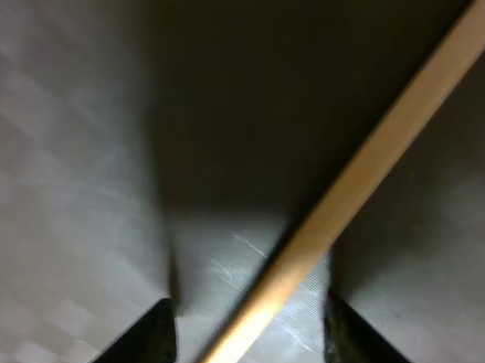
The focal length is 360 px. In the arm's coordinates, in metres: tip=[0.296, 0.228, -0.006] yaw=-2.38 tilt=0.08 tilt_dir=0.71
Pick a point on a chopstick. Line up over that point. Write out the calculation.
Chopstick: pixel (357, 189)
Where the gripper would land: (243, 321)
Gap right in the image ≈ 0.025 m
Gap up in the image ≈ 0.041 m
Image right, in the arm's axes = (cos(yaw), sin(yaw)) = (cos(-2.38), sin(-2.38)) = (-0.724, -0.690)
Image up, in the arm's axes = (-sin(yaw), cos(yaw)) = (0.690, -0.724)
Move = gap right × image right + gap up × image up = 0.025 × (-0.724, -0.690) + 0.041 × (0.690, -0.724) = (0.010, -0.047) m
New position = tip + move = (0.296, 0.228) + (0.010, -0.047) = (0.306, 0.181) m
Length of the move = √(0.010² + (-0.047)²) = 0.048 m
Lined up before the move (within 0.02 m)? 0.048 ≥ 0.02, so no
